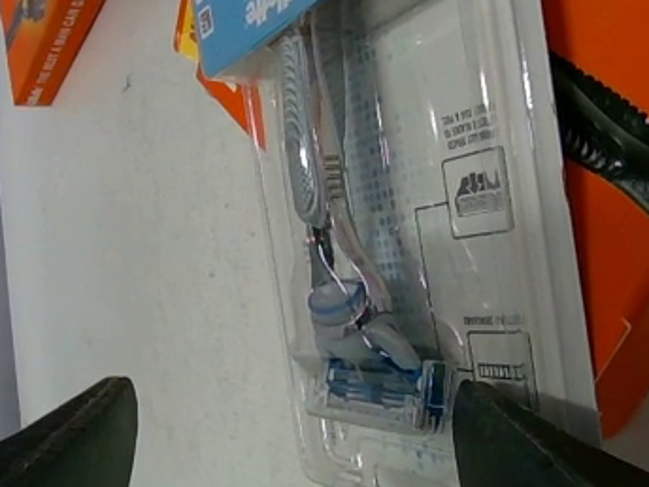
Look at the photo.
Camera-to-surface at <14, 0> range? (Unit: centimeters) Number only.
48.9
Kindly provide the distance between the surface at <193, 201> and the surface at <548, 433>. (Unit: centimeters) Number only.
24.1
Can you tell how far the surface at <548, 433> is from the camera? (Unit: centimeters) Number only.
10.8
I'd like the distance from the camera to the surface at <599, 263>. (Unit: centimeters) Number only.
12.7
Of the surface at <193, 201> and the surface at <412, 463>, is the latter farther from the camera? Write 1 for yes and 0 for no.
0
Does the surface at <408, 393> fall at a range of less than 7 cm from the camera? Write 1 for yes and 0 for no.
0
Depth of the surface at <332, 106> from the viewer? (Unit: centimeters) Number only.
16.3
